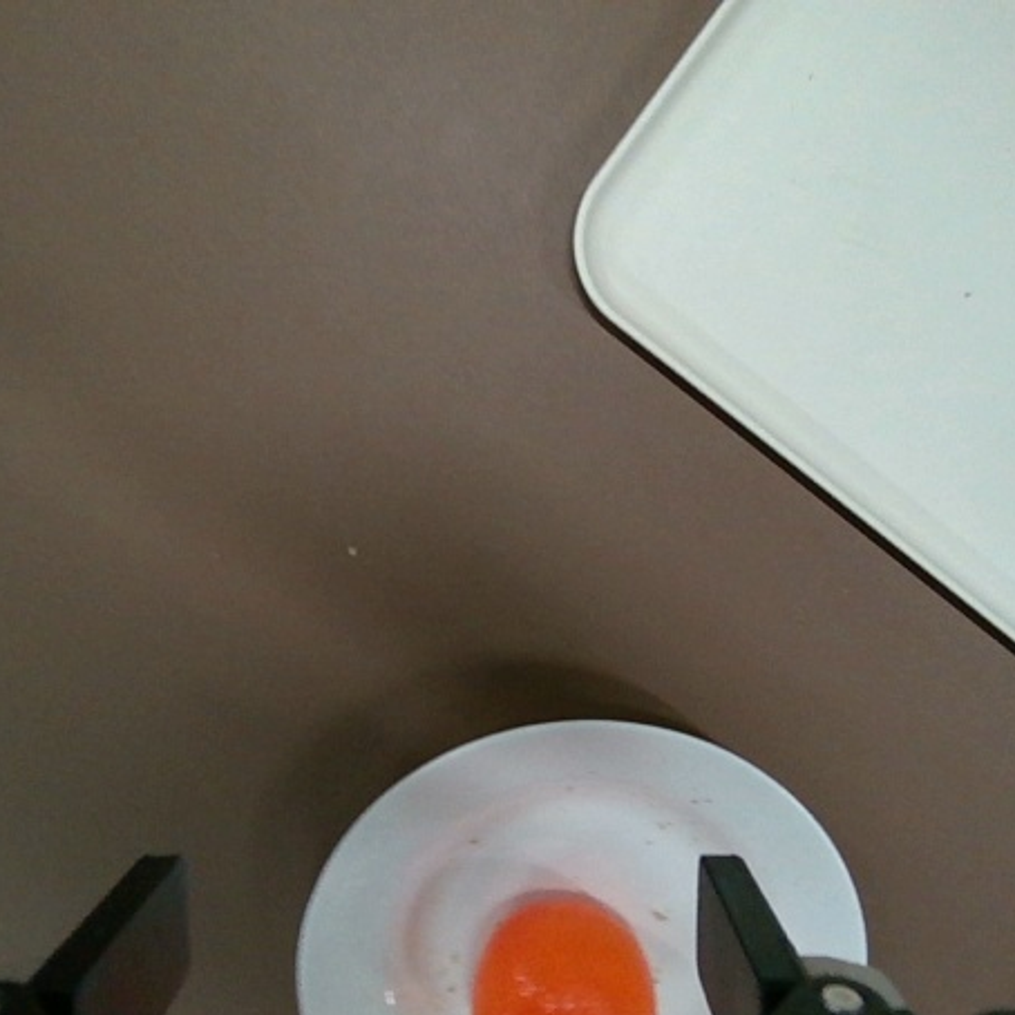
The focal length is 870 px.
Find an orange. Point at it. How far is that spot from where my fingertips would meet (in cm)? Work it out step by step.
Where the fingertips would meet: at (444, 873), depth ≈ 16.4 cm
Orange: at (562, 984), depth ≈ 33.7 cm
Ahead = object depth − fingertip depth = 33.7 − 16.4 = 17.3 cm
Right of the fingertips ≈ 3.5 cm
Down from the fingertips ≈ 10.9 cm
Distance = √(ahead² + right² + down²) = √(17.3² + 3.5² + 10.9²) = 20.7 cm
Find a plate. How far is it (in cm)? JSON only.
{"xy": [448, 850], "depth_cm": 35.7}
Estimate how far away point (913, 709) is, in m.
0.354
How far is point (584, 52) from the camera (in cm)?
30.0
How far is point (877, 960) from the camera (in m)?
0.378
